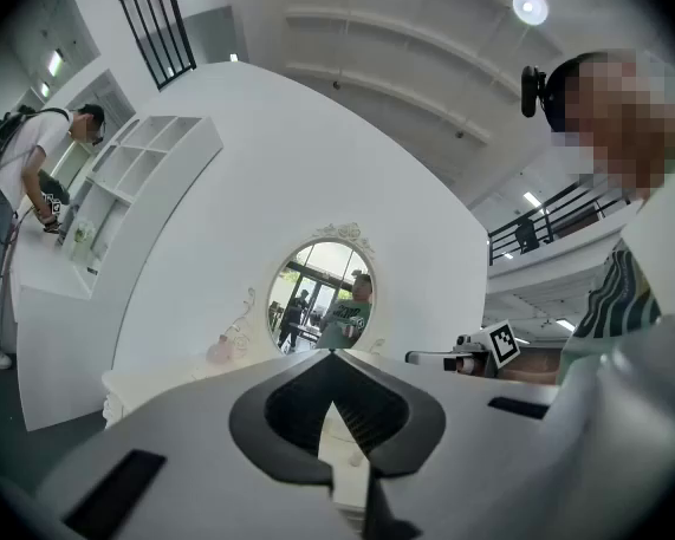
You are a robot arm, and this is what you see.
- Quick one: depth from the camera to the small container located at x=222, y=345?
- 57.8 centimetres
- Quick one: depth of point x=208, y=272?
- 72.1 centimetres
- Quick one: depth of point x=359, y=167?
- 96.7 centimetres
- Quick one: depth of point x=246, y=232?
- 78.9 centimetres
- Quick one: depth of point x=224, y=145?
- 89.5 centimetres
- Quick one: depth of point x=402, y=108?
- 311.2 centimetres
